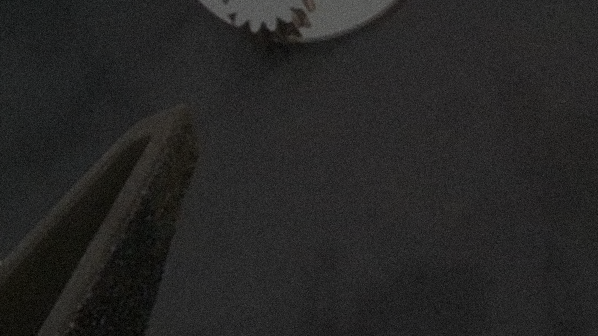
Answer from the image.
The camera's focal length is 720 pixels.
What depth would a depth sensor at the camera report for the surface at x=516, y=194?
331 millimeters
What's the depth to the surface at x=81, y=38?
389 millimeters
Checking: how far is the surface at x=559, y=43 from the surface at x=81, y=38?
241 millimeters
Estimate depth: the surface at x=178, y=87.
374 millimeters
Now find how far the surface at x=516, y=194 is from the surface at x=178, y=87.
175 millimeters
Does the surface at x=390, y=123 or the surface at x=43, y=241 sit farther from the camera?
The surface at x=390, y=123
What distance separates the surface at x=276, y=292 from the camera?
351 millimeters
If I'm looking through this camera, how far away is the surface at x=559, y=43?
335 millimeters
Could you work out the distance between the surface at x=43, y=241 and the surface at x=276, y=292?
260 millimeters
